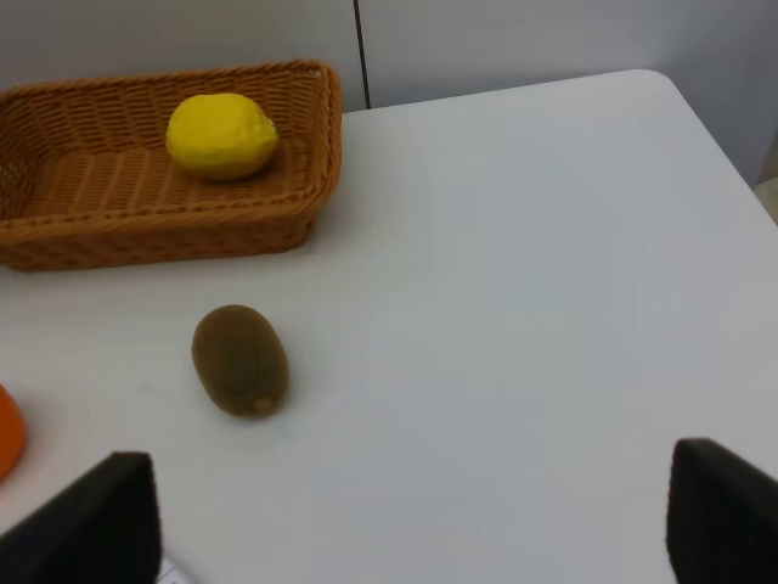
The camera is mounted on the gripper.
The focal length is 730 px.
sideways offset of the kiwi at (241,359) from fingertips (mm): left 89
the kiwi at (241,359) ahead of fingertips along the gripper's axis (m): 0.29
